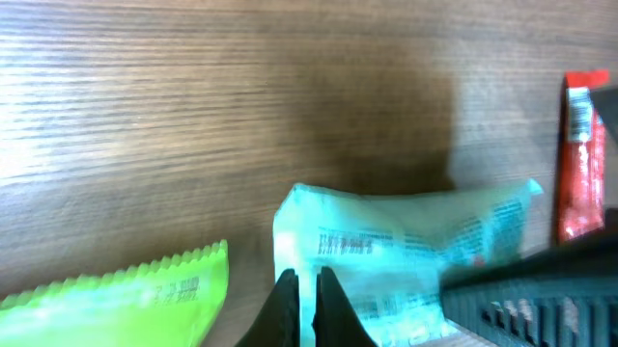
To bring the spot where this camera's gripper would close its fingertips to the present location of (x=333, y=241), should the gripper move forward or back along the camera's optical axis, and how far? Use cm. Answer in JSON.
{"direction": "forward", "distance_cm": 3.0}

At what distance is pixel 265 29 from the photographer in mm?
121

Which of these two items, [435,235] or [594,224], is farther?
[594,224]

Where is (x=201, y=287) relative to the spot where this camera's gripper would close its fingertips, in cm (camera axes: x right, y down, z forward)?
(-3.3, 0.2, 0.4)

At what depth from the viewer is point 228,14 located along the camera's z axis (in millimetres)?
115

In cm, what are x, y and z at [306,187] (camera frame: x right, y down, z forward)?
(-0.2, 0.6, 13.8)

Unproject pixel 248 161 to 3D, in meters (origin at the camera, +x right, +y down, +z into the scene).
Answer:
(-0.025, -0.005, 0.127)

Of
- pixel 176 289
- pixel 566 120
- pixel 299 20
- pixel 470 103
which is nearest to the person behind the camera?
pixel 176 289

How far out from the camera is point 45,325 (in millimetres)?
87

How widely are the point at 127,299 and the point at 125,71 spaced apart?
0.244 feet

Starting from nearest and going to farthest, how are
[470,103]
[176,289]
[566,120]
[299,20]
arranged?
[176,289] → [299,20] → [470,103] → [566,120]

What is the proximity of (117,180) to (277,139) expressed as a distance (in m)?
0.061

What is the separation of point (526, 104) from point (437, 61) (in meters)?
0.072

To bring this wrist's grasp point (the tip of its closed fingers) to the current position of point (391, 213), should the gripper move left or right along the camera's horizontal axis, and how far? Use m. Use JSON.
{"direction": "right", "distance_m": 0.038}

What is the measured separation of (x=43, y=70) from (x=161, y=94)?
3.4 centimetres

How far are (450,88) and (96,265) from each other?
17.5 centimetres

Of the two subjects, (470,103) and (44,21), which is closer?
(44,21)

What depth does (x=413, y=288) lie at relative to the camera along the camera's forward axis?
13.6 centimetres

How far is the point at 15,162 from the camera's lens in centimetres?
9.9

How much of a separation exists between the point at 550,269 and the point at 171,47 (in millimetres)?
165

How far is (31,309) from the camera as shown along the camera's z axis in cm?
8.6

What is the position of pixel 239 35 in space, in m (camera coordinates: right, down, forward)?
(-0.027, -0.053, 0.118)

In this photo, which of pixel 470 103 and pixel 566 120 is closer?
pixel 470 103

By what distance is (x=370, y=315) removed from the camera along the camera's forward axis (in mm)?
129

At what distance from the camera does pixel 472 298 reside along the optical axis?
0.432 feet

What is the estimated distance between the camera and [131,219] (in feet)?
0.376

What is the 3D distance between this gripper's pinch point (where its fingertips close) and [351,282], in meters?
0.038
